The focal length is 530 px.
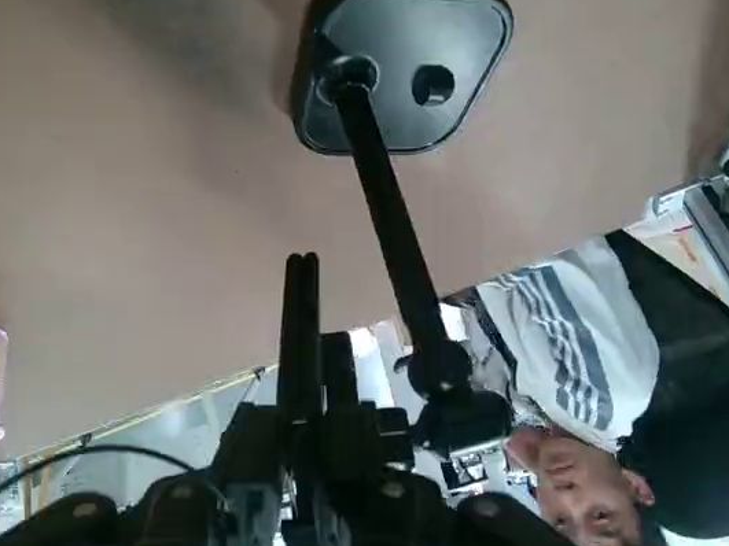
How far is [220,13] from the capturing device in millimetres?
269

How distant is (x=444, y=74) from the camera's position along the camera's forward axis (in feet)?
1.06

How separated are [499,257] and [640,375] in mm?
387

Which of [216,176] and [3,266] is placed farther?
[3,266]

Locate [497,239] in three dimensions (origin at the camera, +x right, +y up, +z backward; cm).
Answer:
(14.3, 3.7, -57.9)

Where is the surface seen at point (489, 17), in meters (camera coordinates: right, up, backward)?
(0.069, 0.142, -0.293)

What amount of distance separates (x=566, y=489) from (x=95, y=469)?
2379 millimetres

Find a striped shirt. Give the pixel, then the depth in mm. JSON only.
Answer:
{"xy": [569, 379], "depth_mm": 856}

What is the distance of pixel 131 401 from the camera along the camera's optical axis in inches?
29.46

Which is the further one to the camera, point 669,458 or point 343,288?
point 669,458

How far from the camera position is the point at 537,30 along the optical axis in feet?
1.10

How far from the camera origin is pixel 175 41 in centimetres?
27.6

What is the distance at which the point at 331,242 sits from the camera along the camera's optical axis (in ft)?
1.64

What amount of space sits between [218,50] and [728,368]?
2.832 feet

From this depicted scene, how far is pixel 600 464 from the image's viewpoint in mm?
912

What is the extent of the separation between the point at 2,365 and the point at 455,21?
19.71 inches

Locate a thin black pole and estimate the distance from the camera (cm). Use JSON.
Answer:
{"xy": [390, 229], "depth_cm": 25.6}

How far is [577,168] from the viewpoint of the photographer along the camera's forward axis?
491 mm

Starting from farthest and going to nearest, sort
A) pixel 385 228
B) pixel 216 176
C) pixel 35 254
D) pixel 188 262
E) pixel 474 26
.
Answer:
pixel 188 262 → pixel 35 254 → pixel 216 176 → pixel 474 26 → pixel 385 228
